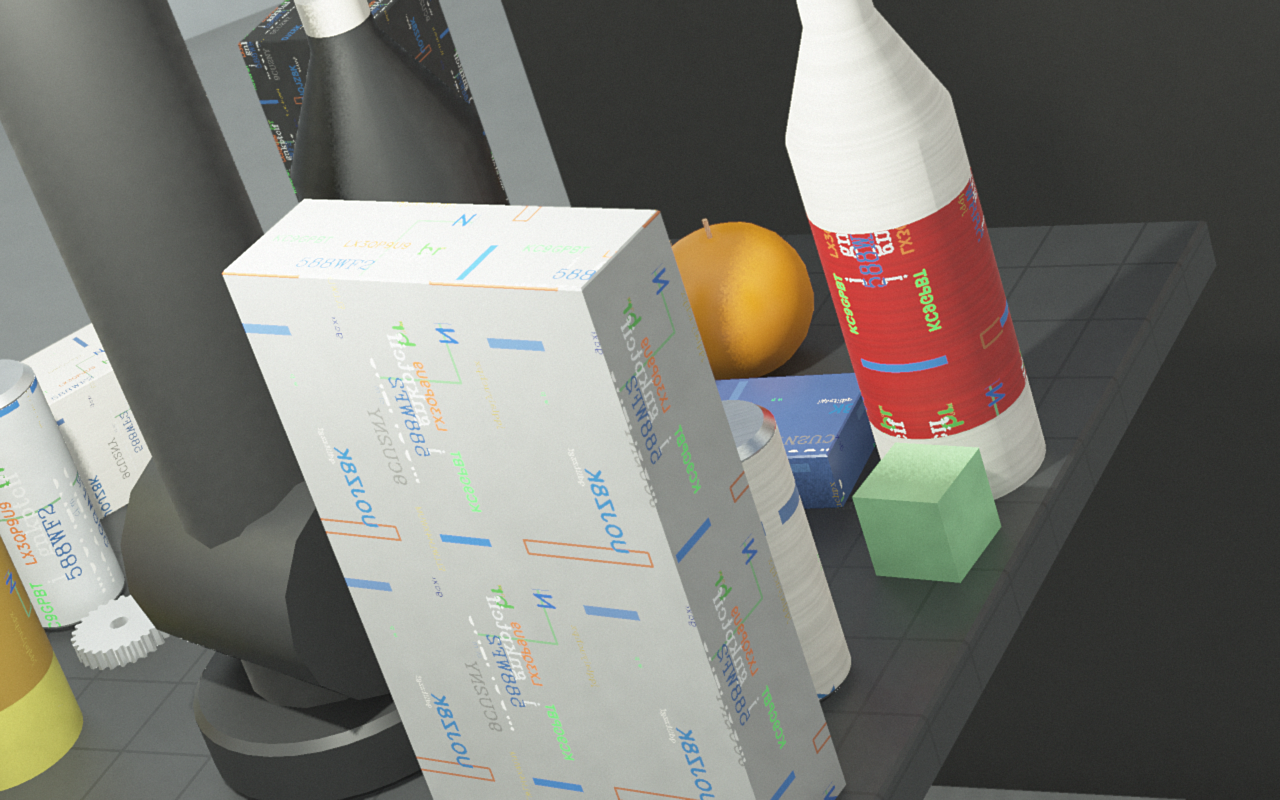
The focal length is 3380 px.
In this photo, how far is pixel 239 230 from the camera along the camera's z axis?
4.643ft

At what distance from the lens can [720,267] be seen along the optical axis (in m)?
1.678

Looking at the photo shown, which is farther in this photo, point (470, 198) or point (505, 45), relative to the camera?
point (505, 45)

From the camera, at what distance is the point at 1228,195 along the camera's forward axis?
2126mm

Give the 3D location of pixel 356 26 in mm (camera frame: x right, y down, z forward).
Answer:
(-124, -163, 1476)

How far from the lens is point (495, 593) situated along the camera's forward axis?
4.473 ft

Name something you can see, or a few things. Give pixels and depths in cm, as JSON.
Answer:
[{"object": "box", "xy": [535, 500], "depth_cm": 131.7}, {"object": "cube", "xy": [927, 512], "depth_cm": 149.6}]

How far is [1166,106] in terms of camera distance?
6.915ft

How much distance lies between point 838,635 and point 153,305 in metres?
0.325

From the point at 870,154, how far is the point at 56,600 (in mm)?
495

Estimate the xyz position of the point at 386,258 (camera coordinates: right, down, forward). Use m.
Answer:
(-0.098, -0.055, 1.305)

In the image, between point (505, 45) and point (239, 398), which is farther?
point (505, 45)

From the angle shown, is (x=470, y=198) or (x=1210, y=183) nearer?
(x=470, y=198)

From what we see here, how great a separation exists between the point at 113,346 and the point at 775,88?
34.41 inches

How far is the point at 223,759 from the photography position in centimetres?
152.0

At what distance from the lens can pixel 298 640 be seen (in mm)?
1450

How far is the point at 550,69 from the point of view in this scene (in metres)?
2.297

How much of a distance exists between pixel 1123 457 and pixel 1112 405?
2.201 ft
